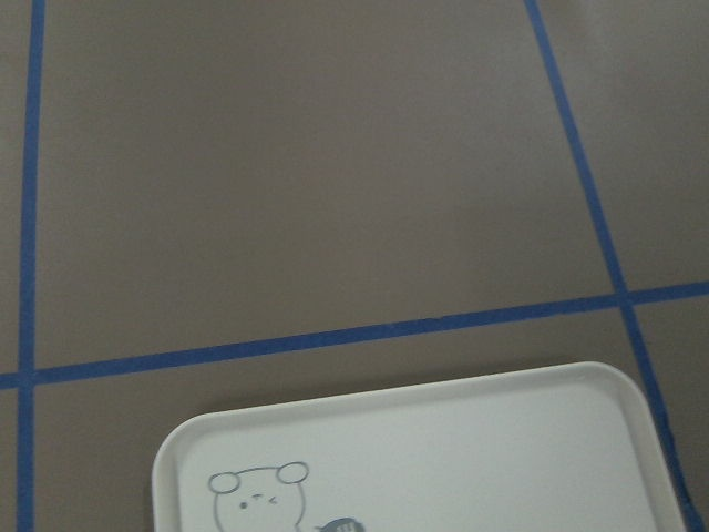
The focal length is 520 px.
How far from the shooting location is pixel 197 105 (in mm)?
386

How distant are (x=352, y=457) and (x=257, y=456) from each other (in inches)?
2.30

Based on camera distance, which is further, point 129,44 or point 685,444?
point 129,44

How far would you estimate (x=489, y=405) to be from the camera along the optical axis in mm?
331

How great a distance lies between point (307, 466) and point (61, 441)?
151 mm

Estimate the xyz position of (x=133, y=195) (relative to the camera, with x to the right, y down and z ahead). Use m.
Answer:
(-0.156, -0.052, 0.362)

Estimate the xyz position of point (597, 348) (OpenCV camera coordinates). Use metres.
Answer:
(0.164, 0.054, 0.348)

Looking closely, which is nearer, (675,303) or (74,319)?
(74,319)

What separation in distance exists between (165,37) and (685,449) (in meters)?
0.474

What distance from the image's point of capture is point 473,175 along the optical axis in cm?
38.2

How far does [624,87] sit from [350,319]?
0.956ft

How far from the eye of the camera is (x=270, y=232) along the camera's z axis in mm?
360

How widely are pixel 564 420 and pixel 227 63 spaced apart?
35.3 cm

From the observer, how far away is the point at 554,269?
36.4cm

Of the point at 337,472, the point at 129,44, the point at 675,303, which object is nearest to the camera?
the point at 337,472

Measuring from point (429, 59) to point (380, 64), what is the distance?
4.0cm

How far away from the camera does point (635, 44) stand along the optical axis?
426mm

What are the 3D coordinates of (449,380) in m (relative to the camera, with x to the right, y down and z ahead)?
(0.061, 0.073, 0.336)

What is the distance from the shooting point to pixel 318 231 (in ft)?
1.189

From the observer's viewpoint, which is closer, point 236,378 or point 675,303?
point 236,378

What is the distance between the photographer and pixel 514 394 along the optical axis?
0.334 metres

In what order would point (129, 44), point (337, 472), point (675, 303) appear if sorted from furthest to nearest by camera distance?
point (129, 44) → point (675, 303) → point (337, 472)

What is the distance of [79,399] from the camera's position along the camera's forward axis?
12.64 inches
